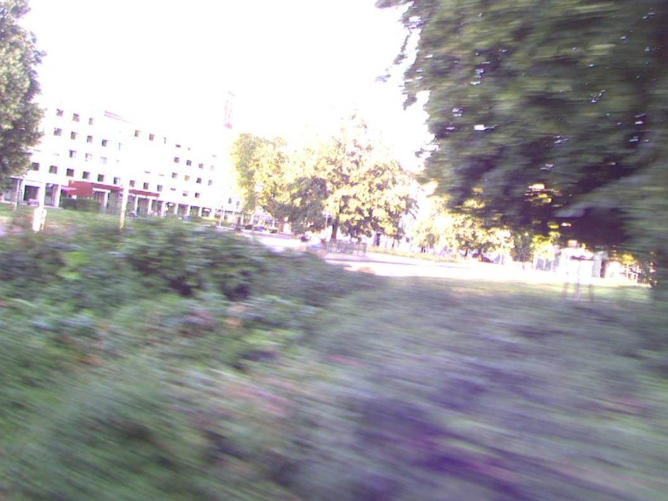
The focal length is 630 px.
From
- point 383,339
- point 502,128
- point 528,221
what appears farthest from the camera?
point 528,221

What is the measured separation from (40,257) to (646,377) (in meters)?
5.30

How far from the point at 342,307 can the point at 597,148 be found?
11.2 feet

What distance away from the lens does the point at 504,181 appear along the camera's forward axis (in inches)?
304

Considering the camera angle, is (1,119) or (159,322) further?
(1,119)

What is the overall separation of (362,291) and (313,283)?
0.54 meters

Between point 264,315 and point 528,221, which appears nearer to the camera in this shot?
point 264,315

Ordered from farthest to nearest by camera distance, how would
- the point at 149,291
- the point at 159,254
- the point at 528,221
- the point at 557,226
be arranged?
1. the point at 557,226
2. the point at 528,221
3. the point at 159,254
4. the point at 149,291

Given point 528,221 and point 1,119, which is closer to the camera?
point 528,221

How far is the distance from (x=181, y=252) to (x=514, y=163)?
395 cm

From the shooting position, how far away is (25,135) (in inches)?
1066

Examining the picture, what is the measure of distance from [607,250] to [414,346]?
9.06 m

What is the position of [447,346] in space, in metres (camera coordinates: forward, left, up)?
(4.11, -0.75, -0.61)

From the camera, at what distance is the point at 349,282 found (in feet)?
20.5

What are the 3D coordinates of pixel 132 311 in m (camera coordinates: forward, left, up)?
(5.44, 1.70, -0.50)

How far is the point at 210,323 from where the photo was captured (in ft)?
15.4

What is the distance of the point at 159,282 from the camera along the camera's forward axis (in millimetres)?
6044

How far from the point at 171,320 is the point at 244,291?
1738mm

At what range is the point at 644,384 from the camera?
3.26m

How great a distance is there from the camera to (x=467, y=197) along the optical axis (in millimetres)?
10671

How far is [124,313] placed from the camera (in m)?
4.98

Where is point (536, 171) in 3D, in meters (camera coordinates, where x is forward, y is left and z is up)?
(7.18, -2.37, 0.89)

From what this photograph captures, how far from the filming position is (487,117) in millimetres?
7770
